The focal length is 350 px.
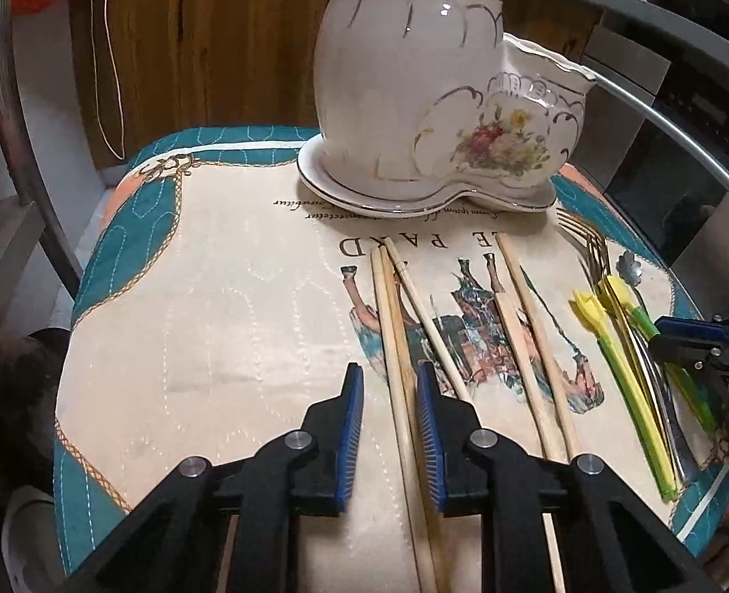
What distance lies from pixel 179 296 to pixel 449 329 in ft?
0.415

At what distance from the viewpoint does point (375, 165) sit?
16.5cm

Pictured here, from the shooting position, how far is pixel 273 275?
16.2cm

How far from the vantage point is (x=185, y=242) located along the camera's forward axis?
0.165 m

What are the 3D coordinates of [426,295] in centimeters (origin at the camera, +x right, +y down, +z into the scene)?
(3.0, -0.1, 16.8)

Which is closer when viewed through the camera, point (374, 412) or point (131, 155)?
point (374, 412)

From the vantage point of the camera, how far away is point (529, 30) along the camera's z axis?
1.872ft

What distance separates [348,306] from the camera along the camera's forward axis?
0.158 meters

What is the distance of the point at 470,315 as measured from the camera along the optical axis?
16.3 centimetres

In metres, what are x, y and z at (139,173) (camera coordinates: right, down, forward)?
(-0.163, -0.086, 0.198)

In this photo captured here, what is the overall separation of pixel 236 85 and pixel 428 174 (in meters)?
0.940

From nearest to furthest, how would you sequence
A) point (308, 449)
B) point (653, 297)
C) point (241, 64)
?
point (308, 449), point (653, 297), point (241, 64)

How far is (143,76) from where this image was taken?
2.278ft

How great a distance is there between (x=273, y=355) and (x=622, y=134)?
645mm

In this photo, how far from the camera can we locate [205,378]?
0.124 meters

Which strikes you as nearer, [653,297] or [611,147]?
[653,297]

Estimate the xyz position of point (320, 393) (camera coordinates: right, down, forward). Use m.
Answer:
(-0.017, 0.037, 0.129)

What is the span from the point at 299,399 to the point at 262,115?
1033mm

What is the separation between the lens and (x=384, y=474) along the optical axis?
0.112 meters

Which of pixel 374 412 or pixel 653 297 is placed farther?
pixel 653 297

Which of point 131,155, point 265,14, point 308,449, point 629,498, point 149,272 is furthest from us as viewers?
point 131,155

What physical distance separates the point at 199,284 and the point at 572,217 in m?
0.275

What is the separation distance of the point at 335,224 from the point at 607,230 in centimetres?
23.5
